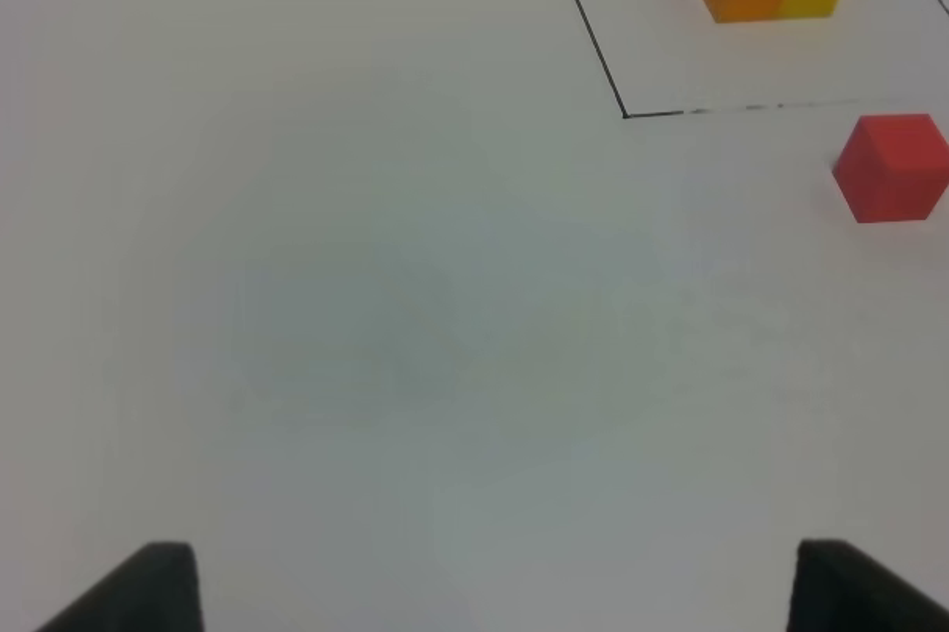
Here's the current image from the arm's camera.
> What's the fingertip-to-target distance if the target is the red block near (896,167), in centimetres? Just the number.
42.0
